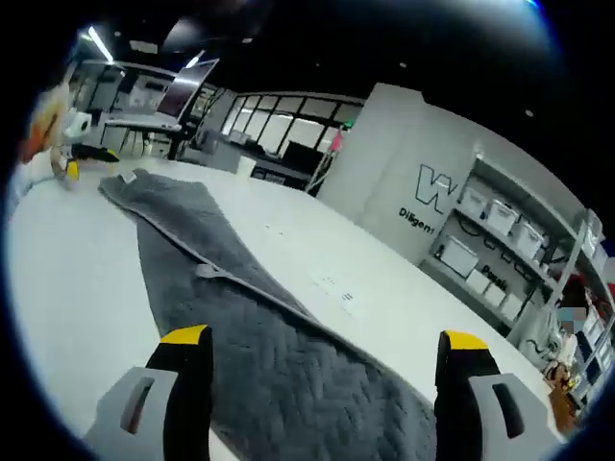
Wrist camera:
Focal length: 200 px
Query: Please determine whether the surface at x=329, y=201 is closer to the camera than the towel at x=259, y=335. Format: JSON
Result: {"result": false}
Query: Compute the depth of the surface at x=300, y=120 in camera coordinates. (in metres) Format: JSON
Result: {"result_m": 4.03}
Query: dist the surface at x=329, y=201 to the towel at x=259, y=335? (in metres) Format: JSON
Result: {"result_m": 2.73}
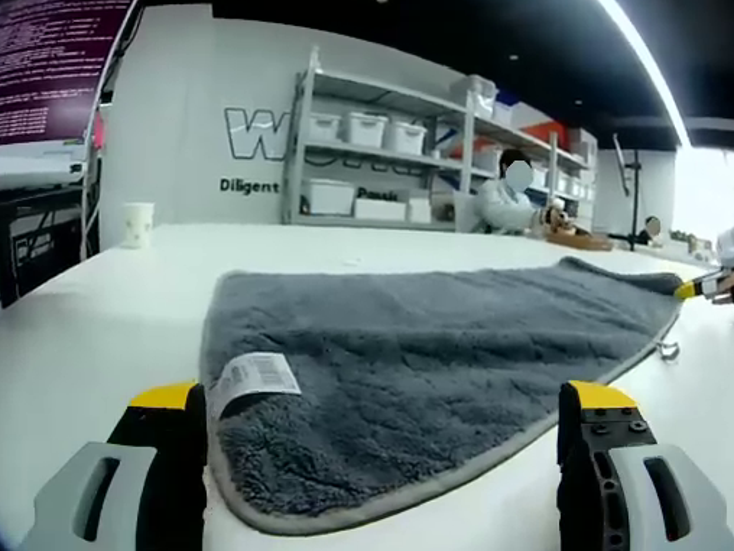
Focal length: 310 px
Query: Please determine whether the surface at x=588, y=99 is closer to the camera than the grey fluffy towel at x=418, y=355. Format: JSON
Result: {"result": false}
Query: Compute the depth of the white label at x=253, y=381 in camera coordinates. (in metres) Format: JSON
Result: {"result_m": 0.15}
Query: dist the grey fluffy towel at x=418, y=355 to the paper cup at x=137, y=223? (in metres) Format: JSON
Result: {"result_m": 0.55}
